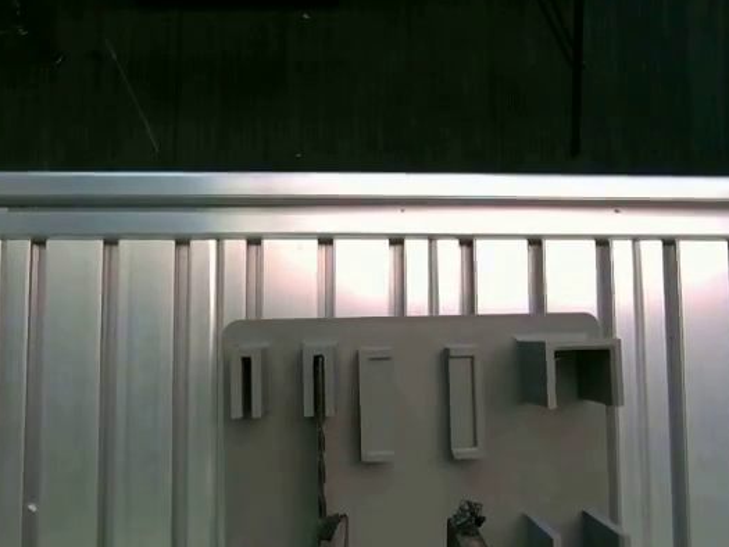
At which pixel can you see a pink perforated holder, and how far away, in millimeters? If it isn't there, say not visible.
not visible
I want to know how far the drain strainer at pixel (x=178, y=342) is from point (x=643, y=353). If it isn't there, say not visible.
not visible
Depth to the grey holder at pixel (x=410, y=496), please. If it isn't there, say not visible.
Approx. 289 mm
